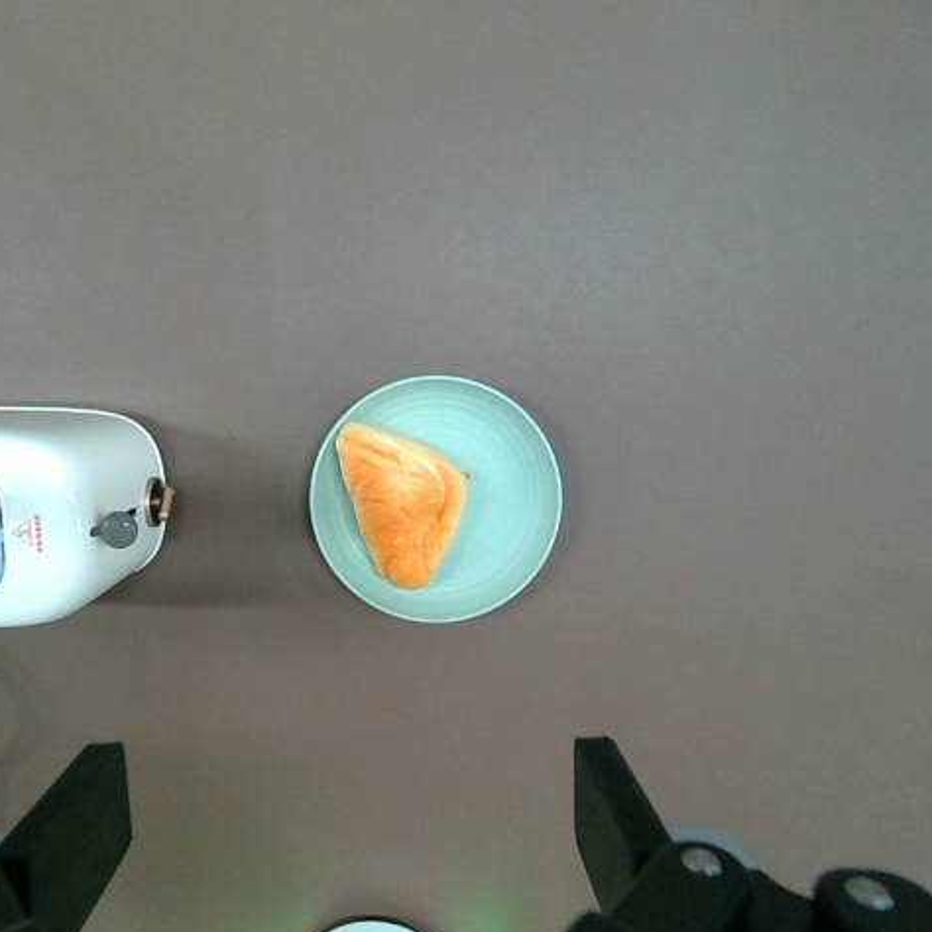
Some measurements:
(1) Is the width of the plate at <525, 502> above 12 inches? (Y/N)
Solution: N
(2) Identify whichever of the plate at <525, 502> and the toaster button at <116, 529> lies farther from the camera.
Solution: The plate is deeper.
